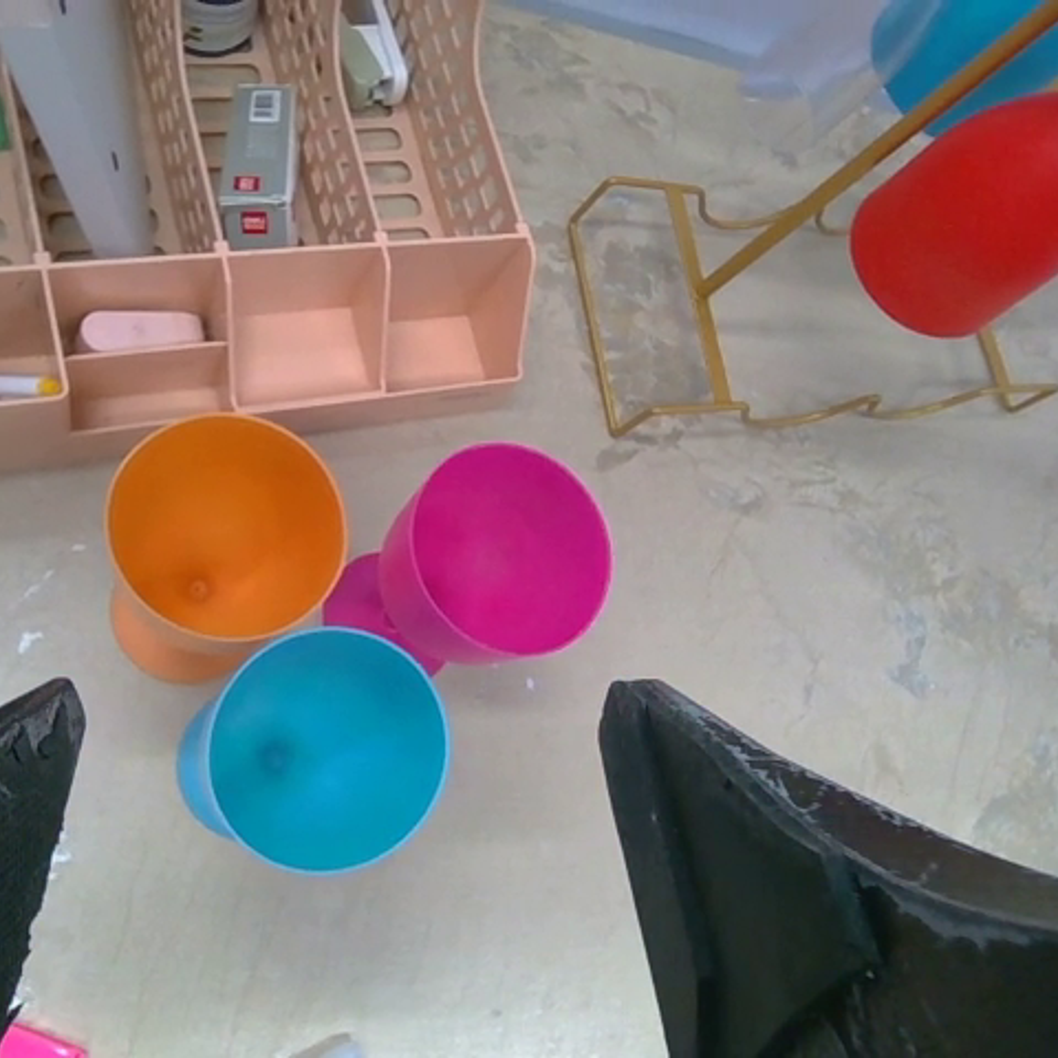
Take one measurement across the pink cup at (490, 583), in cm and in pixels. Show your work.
Physical span ≈ 9.1 cm
Opposite edges: (405, 508), (564, 648)
Apparent span = √((564 − 405)² + (648 − 508)²) = 212 px
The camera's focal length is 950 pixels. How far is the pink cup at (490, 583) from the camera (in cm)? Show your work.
Depth = focal length × physical span / apparent span = 950 × 9.1 / 212 = 40.8 cm
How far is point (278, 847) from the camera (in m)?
0.333
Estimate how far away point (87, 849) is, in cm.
43.9
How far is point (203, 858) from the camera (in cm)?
45.4
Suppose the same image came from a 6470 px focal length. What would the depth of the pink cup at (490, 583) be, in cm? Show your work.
Depth = focal length × physical span / apparent span = 6470 × 9.1 / 212 = 277.7 cm
